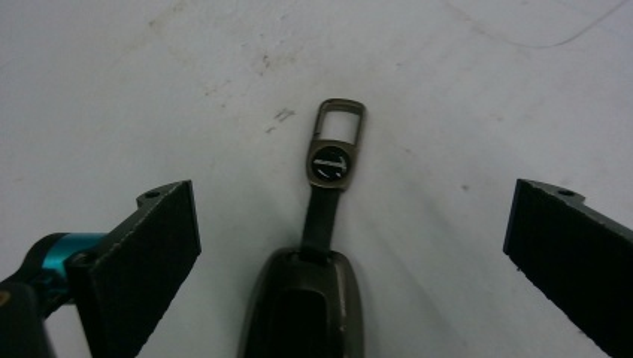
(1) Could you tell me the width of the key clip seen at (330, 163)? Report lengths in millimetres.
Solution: 19 millimetres
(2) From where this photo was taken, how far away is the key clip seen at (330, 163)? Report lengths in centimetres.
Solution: 12.9 centimetres
